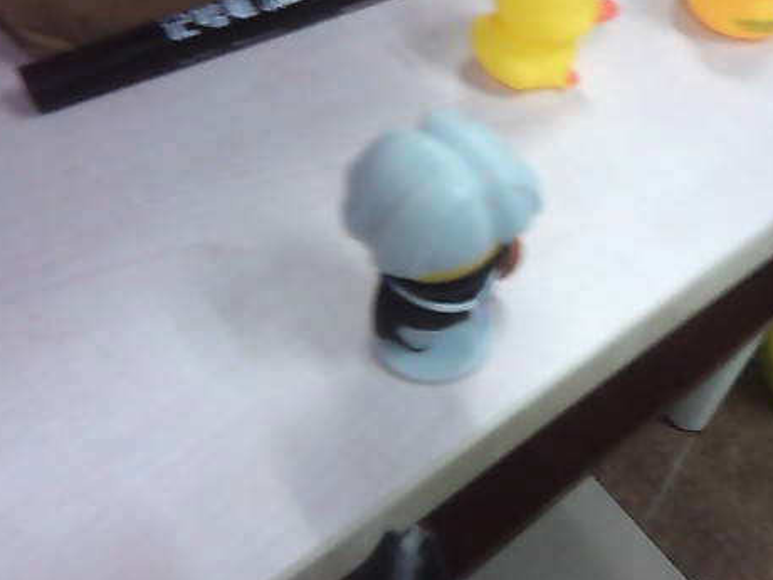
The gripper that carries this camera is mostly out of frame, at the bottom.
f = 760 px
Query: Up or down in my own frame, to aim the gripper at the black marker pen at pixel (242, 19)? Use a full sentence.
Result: To aim directly at the black marker pen at pixel (242, 19), the end effector must shift, in its own frame, up.
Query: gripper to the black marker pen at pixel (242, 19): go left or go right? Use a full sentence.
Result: The side of the gripper that the black marker pen at pixel (242, 19) is on is the left.
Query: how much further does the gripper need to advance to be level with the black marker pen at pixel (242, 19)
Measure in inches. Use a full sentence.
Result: In the pointing direction, the distance still to close between the jaws and the black marker pen at pixel (242, 19) is 8 in.
